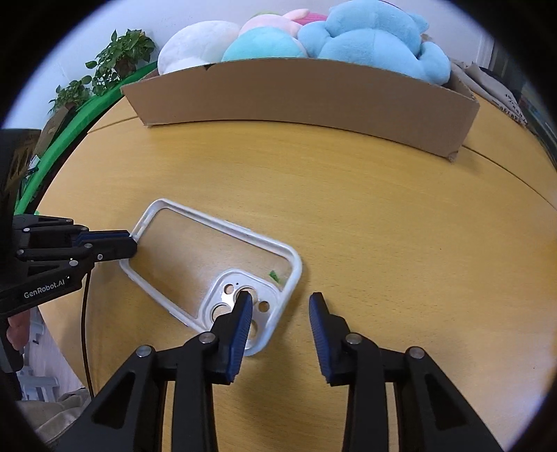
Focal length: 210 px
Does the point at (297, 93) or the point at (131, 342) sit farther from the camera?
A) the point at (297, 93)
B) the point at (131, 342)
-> A
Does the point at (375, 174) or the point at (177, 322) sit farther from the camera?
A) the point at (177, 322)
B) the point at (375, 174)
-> B
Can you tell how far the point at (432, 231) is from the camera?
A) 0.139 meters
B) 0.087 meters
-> A
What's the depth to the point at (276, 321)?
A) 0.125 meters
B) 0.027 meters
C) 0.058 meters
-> A
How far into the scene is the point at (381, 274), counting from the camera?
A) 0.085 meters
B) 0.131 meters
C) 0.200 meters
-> B
